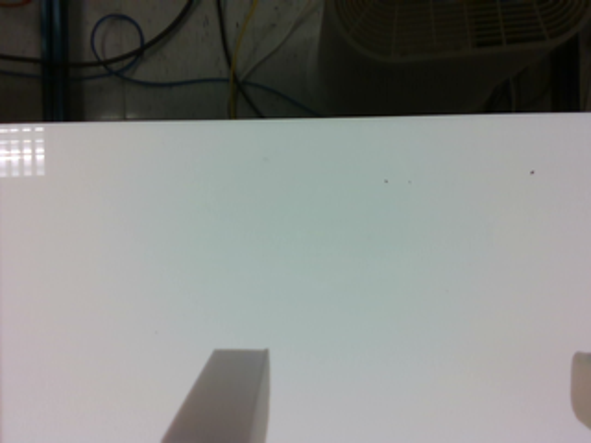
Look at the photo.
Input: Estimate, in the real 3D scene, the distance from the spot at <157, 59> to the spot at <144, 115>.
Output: 12.6 cm
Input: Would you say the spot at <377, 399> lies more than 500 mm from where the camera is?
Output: No
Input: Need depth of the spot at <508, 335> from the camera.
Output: 33.3 cm
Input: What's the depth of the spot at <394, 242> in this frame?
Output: 33.2 cm
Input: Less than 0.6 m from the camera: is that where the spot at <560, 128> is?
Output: Yes
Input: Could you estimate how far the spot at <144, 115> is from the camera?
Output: 128.0 cm
